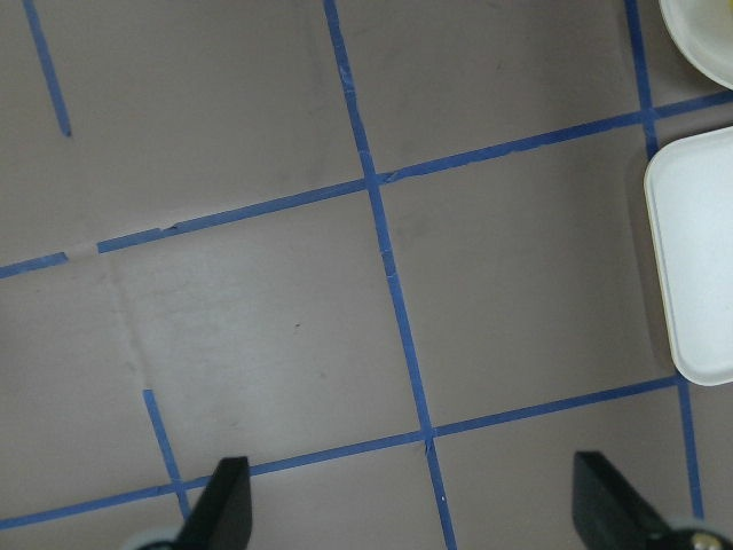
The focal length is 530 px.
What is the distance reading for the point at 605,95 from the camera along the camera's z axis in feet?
1.459

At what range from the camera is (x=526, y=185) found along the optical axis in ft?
1.506

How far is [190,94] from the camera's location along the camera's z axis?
45.1 cm

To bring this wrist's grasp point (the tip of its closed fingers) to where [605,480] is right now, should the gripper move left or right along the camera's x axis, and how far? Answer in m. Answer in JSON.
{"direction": "right", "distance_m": 0.045}

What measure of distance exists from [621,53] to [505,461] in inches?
14.75

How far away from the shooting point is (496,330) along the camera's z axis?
0.483m

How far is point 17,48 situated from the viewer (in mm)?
447

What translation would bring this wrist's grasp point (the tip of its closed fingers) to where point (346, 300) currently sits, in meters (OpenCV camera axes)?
(-0.032, -0.034, 0.321)

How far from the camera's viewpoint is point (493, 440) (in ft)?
1.650

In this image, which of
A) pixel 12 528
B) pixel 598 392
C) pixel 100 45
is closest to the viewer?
pixel 100 45

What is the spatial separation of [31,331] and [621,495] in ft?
1.721

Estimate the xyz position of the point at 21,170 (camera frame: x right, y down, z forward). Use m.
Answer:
(-0.305, -0.092, 0.465)

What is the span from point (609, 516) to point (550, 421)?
400mm

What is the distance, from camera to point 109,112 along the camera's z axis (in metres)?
0.455

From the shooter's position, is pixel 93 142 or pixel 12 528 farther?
pixel 12 528

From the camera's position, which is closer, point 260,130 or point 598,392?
point 260,130

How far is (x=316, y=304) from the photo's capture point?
1.582 feet

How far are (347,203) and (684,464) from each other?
0.402 meters

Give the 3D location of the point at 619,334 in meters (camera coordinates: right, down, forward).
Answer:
(0.226, 0.053, 0.482)

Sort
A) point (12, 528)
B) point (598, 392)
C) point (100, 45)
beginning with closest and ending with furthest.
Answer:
point (100, 45) < point (598, 392) < point (12, 528)

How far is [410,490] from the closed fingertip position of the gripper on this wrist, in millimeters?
385

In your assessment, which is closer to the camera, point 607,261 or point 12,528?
point 607,261

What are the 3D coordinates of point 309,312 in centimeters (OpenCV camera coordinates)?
(-5.4, 3.4, 48.4)

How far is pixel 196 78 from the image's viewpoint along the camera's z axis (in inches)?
17.66

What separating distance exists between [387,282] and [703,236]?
278 millimetres

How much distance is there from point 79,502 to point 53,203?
0.293 meters

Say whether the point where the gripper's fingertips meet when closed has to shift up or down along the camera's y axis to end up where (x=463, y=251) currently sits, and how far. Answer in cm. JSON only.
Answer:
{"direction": "up", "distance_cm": 7.8}
